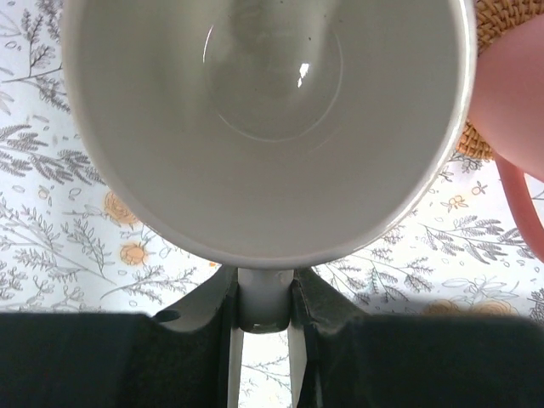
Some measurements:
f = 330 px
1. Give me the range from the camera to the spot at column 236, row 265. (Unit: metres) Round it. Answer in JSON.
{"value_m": 0.09}
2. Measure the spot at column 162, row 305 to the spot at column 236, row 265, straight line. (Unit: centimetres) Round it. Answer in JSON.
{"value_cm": 21}
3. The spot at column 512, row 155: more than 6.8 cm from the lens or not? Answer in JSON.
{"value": true}
